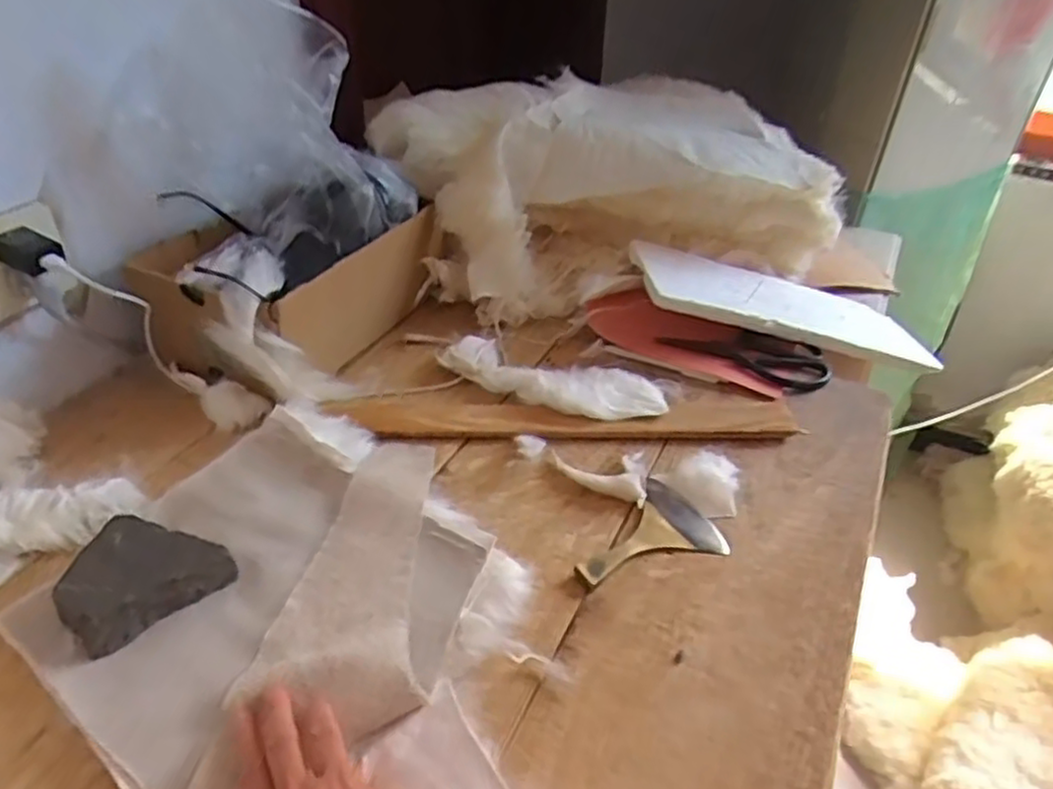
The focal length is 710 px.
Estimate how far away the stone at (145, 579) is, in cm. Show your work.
Endpoints: (73, 634), (223, 545)
Physical span ≈ 12.9 cm
Span in pixels = sqrt((223 - 73)^2 + (634 - 545)^2) = 174 px
Depth = focal length * physical span / span in pixels = 710 * 12.9 / 174 = 52.6 cm
